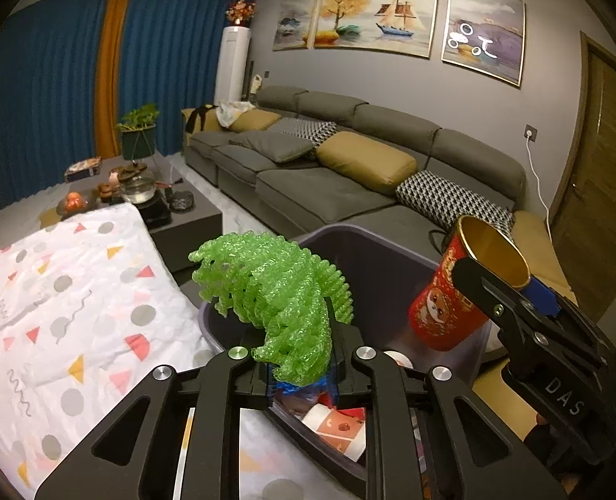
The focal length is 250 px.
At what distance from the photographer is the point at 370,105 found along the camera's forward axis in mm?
1635

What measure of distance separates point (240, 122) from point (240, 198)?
3.104ft

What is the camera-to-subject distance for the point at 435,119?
1.425 metres

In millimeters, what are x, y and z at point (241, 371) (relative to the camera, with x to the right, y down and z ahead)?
(-21, 39, 71)

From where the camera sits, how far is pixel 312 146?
161.7 centimetres

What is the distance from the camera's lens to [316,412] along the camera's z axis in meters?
0.245

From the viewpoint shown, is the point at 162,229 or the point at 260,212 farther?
the point at 260,212

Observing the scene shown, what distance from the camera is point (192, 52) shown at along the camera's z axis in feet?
6.838

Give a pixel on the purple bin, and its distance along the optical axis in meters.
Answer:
(326,239), 0.319 meters

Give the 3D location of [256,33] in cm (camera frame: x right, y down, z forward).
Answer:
(-65.2, -278.6, 225.4)

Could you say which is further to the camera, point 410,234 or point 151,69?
point 151,69

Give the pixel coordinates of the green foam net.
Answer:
[277, 296]

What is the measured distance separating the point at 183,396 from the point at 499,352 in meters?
0.491

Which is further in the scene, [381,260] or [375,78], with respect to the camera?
[375,78]

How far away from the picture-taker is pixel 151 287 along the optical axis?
0.851 ft

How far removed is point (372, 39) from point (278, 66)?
4.013 feet

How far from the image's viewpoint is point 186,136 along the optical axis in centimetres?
212.1

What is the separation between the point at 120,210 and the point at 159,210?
427 millimetres

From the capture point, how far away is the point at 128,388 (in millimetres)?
155
